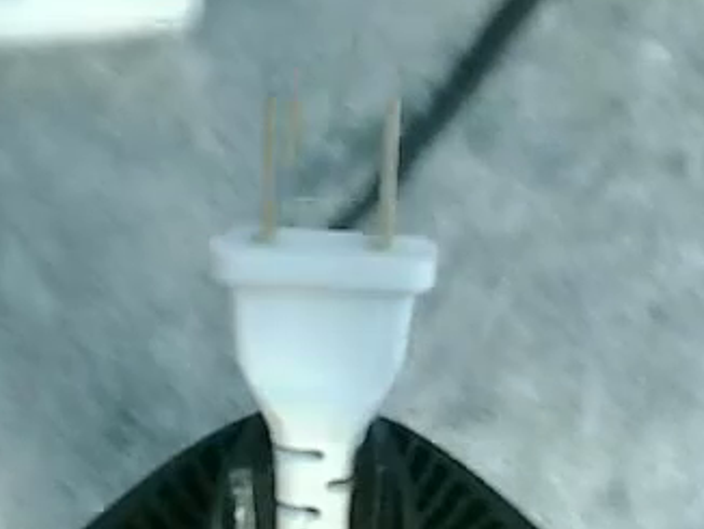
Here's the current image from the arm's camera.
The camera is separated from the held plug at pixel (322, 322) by 10.7 cm.
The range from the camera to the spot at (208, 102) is 19.1 cm.
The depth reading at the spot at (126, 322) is 20.6 cm.
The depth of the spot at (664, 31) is 18.6 cm.
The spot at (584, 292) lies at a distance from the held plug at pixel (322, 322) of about 11.0 cm.
